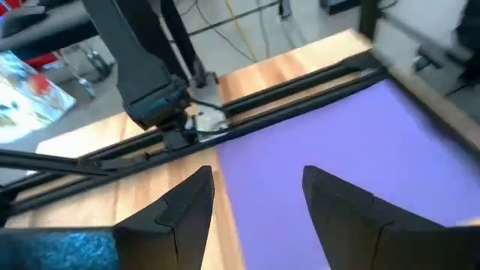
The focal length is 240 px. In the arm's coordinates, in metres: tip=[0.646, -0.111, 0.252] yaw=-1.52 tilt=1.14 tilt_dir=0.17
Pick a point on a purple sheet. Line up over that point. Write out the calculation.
Purple sheet: pixel (367, 138)
Going straight down, the gripper lands: below the image
Offset right in the image ≈ 0.138 m
Offset up in the image ≈ 0.194 m
Image right, in the arm's axes = (cos(yaw), sin(yaw)) = (cos(-1.52), sin(-1.52)) = (0.051, -0.999)
Image up, in the arm's axes = (-sin(yaw), cos(yaw)) = (0.999, 0.051)
Move = offset right × image right + offset up × image up = 0.138 × (0.051, -0.999) + 0.194 × (0.999, 0.051) = (0.201, -0.128) m
New position = tip + move = (0.646, -0.111) + (0.201, -0.128) = (0.847, -0.239) m
Length of the move = √(0.201² + (-0.128)²) = 0.238 m
Already lined up (within 0.02 m)? 0.238 ≥ 0.02, so no
